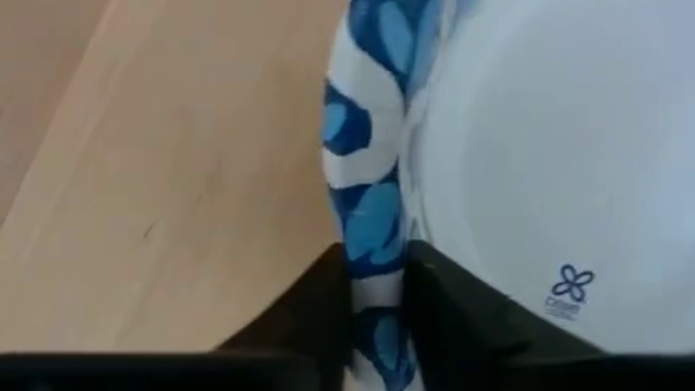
The spot at (391,316) is how far from the camera? -> 9.0 cm
How much farther from the viewer is the spot at (672,263) than the spot at (470,278)? -> 4.6 cm
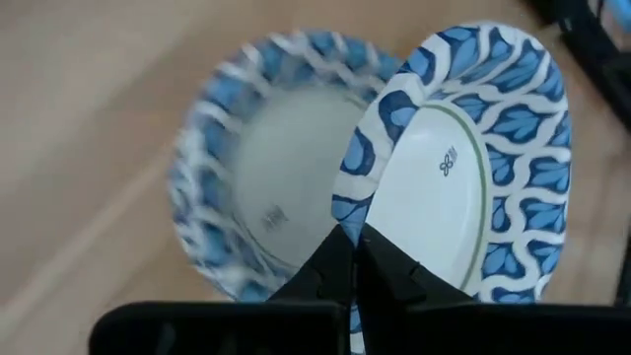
The spot at (119,175) is how far from the camera? -> 22.4 cm
How much farther from the viewer is the spot at (553,20) than the spot at (42,332)? -> 32.5 cm
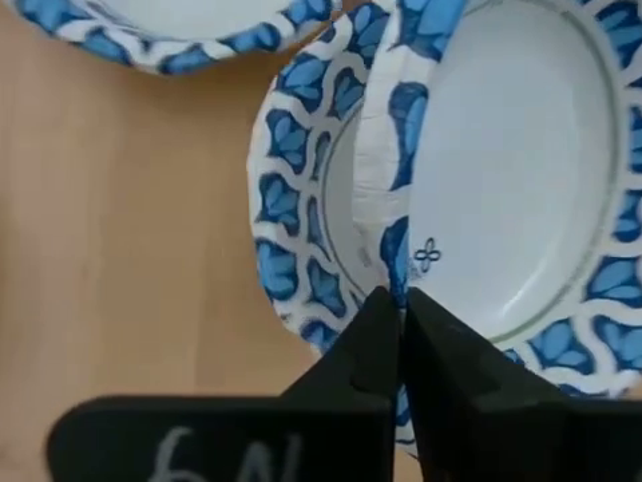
The spot at (78,352) is how far from the camera? -> 21.8 cm
How much farther from the viewer is the spot at (384,210) than the spot at (459,378)? -> 3.9 cm
